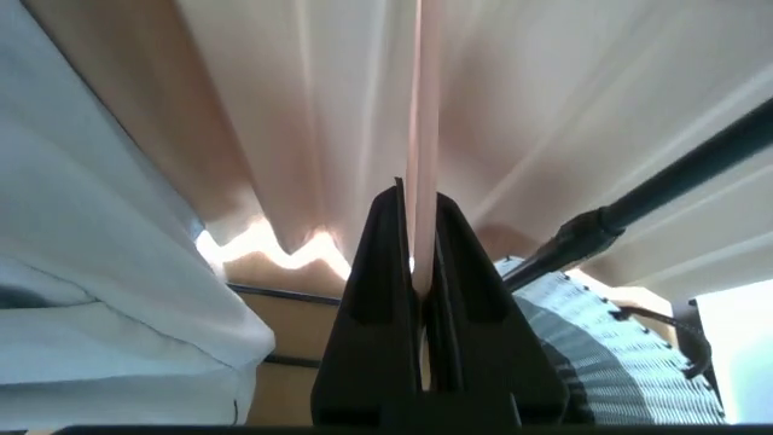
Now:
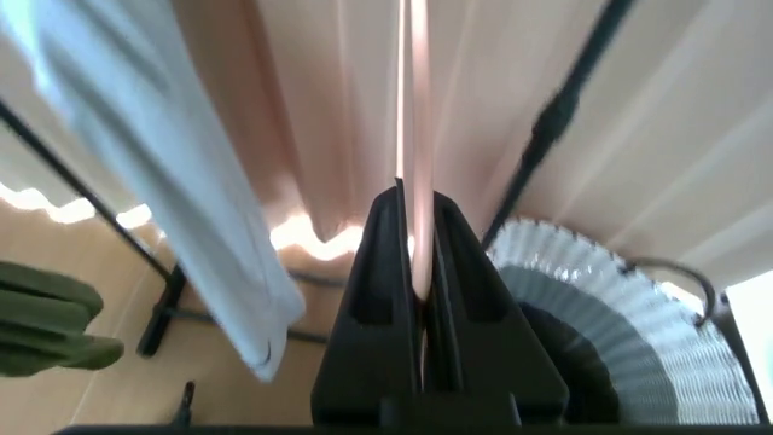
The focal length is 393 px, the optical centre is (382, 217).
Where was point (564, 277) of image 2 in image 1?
[550, 306]
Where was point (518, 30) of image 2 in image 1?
[533, 69]
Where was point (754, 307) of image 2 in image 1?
[723, 321]
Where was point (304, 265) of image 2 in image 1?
[271, 279]
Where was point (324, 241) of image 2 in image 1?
[289, 252]
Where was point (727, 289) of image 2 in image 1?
[697, 297]
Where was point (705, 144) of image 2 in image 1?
[713, 186]
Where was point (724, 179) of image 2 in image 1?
[722, 216]
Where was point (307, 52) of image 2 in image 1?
[271, 82]
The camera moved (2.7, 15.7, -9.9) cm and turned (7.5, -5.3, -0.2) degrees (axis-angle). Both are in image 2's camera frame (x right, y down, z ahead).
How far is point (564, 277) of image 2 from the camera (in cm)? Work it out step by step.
Match in image 1: (550, 306)
Lens distortion: small
Corrected for the turn = (550, 306) rotated by (-7.5, 5.3, 0.2) degrees = (603, 368)
Parallax in y = 368 - 277 = 91 px
Pixels from centre = 368 - 217 = 151 px
Depth = (focal length * move down - pixels from centre * move ahead) / parallax = (393 * 15.7 - 151 * (-9.9)) / 91 = (6170.1 - (-1494.9)) / 91 = 7665 / 91 = 84.2 cm
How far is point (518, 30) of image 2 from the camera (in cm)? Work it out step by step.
Match in image 1: (533, 69)
Lens distortion: small
Corrected for the turn = (533, 69) rotated by (-7.5, 5.3, 0.2) degrees = (570, 121)
Parallax in y = 121 - 30 = 91 px
Pixels from centre = 121 - 217 = -96 px
Depth = (focal length * move down - pixels from centre * move ahead) / parallax = (393 * 15.7 - (-96) * (-9.9)) / 91 = (6170.1 - 950.4) / 91 = 5219.7 / 91 = 57.4 cm
